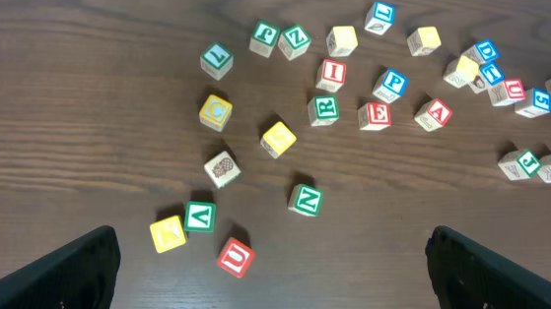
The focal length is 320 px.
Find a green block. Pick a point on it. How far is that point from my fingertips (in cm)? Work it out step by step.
Where the fingertips would meet: at (267, 245), depth ≈ 9.5 cm
Green block: at (201, 210), depth ≈ 34.4 cm
Forward = object depth - fingertip depth = 34.4 - 9.5 = 24.9 cm
Right of the fingertips ≈ -7.3 cm
Down from the fingertips ≈ 5.0 cm
Total distance = sqrt(forward^2 + right^2 + down^2) = sqrt(24.9^2 + (-7.3)^2 + 5.0^2) = 26.4 cm
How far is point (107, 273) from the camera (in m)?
0.09
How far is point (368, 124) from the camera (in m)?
0.41
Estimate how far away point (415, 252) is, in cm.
40.1
